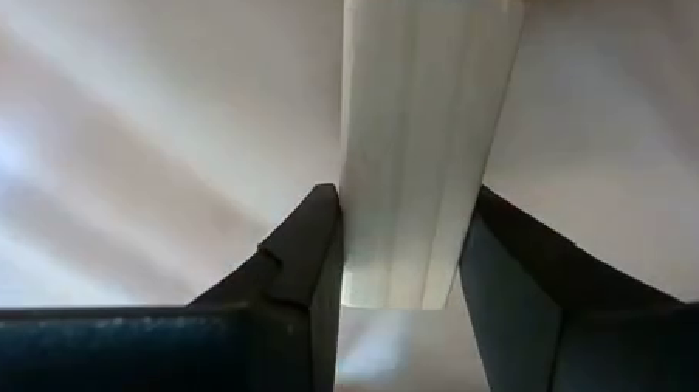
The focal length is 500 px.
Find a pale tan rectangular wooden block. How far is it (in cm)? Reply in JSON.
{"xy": [433, 3], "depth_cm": 6.5}
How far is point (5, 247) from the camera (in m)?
0.170
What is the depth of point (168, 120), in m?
0.128
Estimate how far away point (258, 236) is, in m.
0.155
